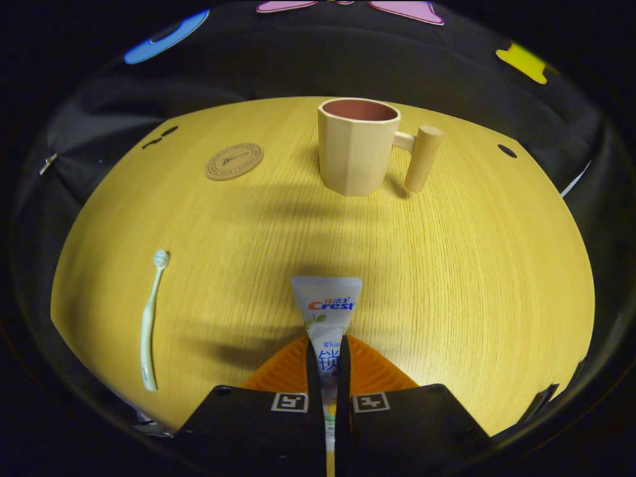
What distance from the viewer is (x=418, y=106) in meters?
0.387

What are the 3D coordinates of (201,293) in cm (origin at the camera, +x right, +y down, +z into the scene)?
(-10.8, 5.6, 16.9)

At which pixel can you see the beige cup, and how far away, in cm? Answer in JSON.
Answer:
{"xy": [357, 148], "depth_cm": 16.6}

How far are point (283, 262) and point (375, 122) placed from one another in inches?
6.09

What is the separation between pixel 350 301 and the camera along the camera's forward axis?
0.437 feet

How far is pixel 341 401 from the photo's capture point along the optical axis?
62 millimetres

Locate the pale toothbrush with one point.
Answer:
(147, 339)

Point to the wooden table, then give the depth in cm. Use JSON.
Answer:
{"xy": [465, 265], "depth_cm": 17.0}

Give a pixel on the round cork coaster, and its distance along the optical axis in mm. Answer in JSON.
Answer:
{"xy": [234, 160], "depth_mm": 273}

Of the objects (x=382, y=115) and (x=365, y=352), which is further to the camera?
(x=382, y=115)

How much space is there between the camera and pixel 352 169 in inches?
7.43

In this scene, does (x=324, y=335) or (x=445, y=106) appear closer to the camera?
(x=324, y=335)

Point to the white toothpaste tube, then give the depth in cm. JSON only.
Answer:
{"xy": [328, 305], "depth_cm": 13.2}

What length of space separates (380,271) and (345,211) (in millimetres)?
77

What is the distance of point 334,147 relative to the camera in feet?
0.573

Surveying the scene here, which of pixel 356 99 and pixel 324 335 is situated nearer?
pixel 324 335

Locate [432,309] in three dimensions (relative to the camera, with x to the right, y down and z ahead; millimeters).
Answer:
(96, 67, 152)

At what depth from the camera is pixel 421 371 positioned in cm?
12.3

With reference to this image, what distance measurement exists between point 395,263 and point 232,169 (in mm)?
243

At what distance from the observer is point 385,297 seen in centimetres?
16.1

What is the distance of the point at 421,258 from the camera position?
177mm

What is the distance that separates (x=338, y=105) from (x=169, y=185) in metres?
0.267
